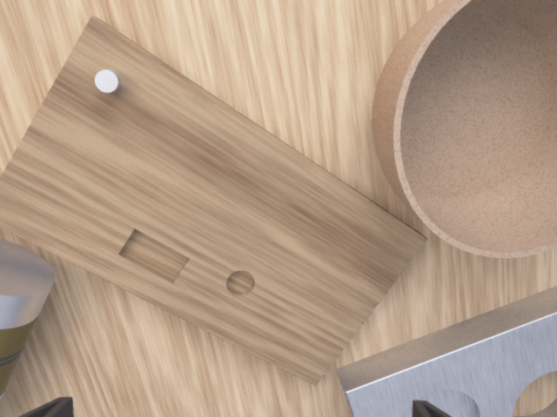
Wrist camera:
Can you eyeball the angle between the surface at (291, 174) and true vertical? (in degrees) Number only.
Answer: 90
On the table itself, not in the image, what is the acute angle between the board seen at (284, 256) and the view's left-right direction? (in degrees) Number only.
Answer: 34
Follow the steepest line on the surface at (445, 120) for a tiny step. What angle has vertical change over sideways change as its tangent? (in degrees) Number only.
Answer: 0
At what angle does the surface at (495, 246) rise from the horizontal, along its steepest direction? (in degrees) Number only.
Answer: 89
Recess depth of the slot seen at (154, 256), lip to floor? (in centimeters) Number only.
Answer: 0.4
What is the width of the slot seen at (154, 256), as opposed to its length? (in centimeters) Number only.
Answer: 1.4
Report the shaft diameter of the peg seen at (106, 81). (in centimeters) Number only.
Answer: 0.8
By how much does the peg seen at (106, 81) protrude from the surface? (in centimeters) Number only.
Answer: 0.8
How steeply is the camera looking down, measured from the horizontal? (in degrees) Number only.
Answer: 71
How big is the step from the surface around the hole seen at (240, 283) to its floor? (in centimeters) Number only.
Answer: 0.4
